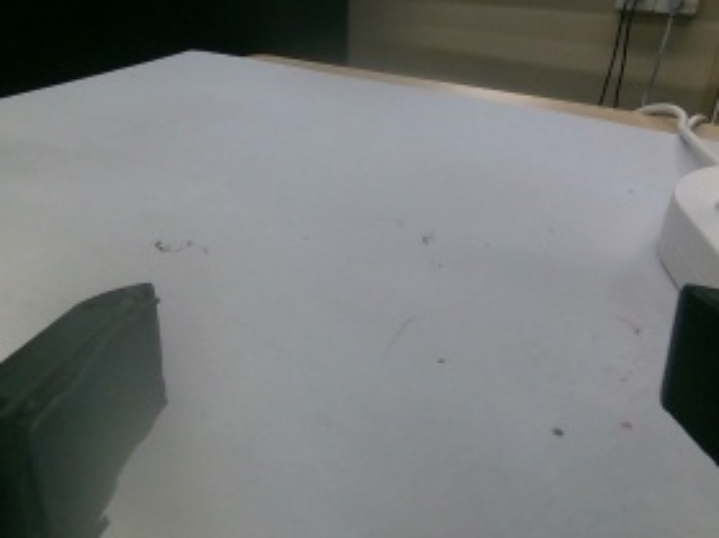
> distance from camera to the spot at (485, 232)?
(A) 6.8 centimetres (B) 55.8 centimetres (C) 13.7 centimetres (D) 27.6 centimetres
(D) 27.6 centimetres
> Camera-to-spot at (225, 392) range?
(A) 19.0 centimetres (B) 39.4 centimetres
(A) 19.0 centimetres
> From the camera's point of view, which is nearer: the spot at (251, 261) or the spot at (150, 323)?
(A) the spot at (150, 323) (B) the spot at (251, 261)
(A) the spot at (150, 323)
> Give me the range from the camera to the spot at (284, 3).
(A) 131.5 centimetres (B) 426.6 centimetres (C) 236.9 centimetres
(A) 131.5 centimetres
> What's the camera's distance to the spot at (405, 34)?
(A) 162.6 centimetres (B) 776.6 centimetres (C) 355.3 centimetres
(A) 162.6 centimetres
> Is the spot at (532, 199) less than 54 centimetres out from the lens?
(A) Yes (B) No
(A) Yes
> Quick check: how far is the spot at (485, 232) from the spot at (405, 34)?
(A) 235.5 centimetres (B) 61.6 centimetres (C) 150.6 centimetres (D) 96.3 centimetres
(C) 150.6 centimetres
